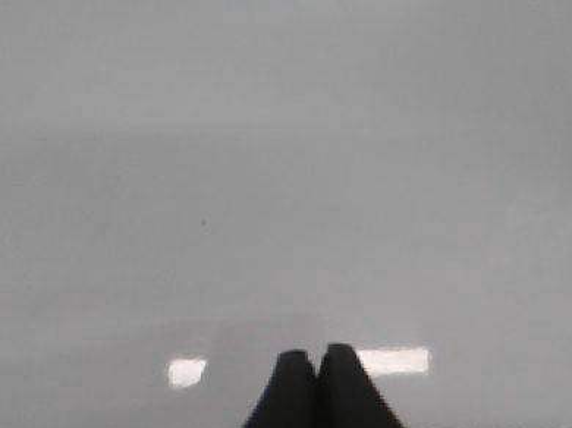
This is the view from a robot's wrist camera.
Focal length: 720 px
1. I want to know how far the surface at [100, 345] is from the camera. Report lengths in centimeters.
Roughly 15.9 centimetres.
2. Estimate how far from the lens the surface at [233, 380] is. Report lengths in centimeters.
Close to 15.8 centimetres.
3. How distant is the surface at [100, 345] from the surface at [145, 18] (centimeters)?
About 7.5 centimetres.
